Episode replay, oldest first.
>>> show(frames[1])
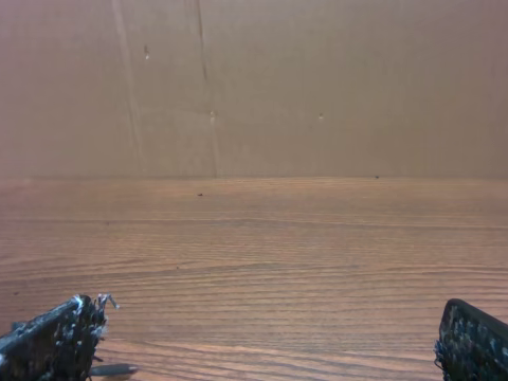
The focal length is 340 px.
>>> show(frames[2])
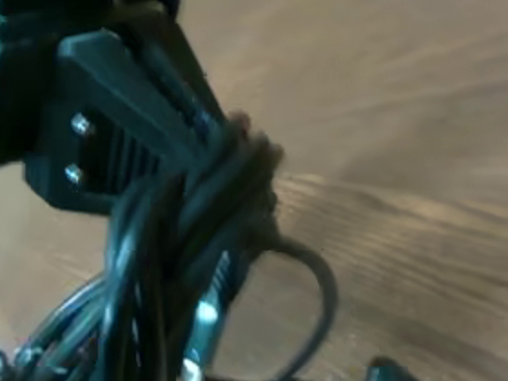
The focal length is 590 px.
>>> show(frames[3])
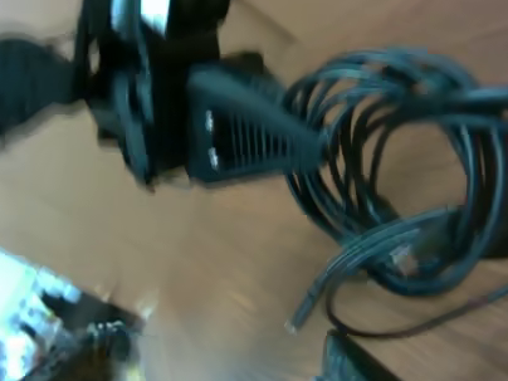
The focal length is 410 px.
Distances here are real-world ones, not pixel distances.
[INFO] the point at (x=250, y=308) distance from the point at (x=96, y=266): 21 in
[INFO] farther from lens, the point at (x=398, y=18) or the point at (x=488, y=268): The point at (x=398, y=18)
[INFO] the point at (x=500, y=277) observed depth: 12 in
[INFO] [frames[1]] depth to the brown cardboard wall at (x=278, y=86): 23 in
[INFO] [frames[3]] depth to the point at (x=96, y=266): 37 in
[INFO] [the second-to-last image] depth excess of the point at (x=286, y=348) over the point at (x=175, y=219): 8 in
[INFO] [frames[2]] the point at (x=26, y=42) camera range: 7 in
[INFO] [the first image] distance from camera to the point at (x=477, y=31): 19 in
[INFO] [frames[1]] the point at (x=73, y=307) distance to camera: 3 in
